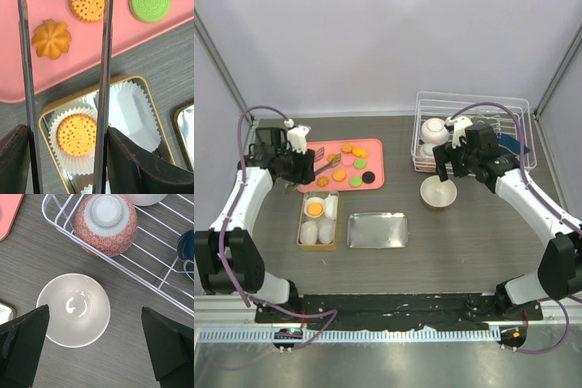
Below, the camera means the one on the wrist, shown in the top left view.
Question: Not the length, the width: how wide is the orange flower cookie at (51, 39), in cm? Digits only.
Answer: 4.0

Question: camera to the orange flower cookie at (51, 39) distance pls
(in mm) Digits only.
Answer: 258

